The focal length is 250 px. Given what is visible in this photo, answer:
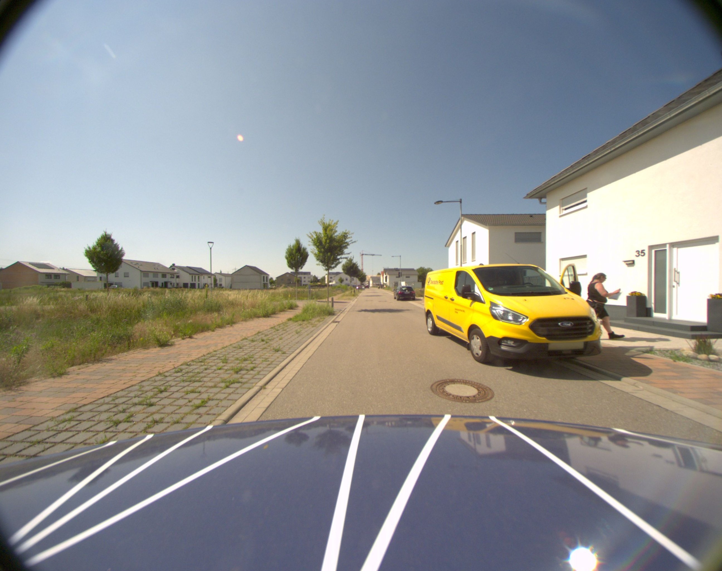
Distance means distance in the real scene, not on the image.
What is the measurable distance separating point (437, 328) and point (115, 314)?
52.1 feet

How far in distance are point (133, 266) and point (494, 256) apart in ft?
312

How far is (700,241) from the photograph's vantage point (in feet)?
21.5

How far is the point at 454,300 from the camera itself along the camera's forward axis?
19.6 feet

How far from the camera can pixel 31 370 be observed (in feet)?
15.5

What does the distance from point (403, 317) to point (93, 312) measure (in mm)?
17437

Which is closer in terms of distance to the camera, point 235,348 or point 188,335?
point 235,348

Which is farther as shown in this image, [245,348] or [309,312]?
[309,312]

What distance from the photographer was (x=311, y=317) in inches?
489

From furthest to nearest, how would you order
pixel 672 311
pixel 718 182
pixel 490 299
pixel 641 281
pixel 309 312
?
1. pixel 309 312
2. pixel 641 281
3. pixel 672 311
4. pixel 718 182
5. pixel 490 299

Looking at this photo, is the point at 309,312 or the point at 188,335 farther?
the point at 309,312

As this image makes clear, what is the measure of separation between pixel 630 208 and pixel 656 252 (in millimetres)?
1656

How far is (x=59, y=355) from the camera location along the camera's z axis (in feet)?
17.4

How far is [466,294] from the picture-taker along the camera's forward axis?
5.20 meters

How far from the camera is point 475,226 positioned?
65.7ft

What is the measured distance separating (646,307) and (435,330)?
259 inches

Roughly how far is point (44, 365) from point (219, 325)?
14.5ft

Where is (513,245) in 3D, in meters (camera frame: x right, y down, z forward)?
(10.49, -2.96, 17.64)

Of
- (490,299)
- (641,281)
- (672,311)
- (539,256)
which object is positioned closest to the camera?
(490,299)

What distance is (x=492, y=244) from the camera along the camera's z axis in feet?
58.2

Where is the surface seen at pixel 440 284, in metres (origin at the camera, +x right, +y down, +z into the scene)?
(2.15, -0.10, 7.00)

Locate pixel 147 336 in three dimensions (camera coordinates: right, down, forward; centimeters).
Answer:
(-520, 117, 613)

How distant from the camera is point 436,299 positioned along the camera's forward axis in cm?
703
